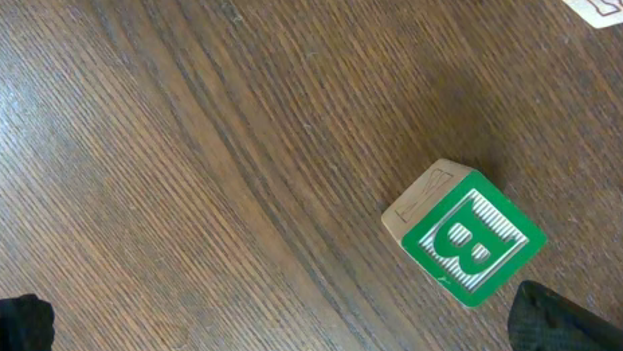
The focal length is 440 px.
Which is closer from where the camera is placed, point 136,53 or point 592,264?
point 136,53

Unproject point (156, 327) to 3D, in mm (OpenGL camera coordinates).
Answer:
(-72, -70, -197)

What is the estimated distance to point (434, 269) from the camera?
16.6 cm

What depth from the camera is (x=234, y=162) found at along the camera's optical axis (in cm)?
18.5

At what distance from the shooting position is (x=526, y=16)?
0.18m

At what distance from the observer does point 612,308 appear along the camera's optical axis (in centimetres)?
20.1

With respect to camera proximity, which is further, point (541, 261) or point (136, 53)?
point (541, 261)

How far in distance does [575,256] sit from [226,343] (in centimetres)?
15.7

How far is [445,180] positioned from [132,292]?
0.472ft

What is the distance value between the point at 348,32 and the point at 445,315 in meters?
0.13

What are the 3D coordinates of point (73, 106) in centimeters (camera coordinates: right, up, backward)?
(-10.4, 3.0, -17.9)

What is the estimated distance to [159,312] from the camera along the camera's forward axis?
0.20 meters

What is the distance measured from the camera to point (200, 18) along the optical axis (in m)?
0.17

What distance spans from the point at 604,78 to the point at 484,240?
0.281ft

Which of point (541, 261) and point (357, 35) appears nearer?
point (357, 35)

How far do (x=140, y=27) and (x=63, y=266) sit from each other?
0.372 ft

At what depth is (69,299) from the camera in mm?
193

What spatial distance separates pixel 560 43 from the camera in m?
0.18

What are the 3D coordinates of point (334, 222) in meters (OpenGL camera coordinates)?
(0.010, -0.020, -0.191)

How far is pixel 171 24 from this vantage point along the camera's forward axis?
17.5 cm

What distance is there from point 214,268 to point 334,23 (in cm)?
11.7
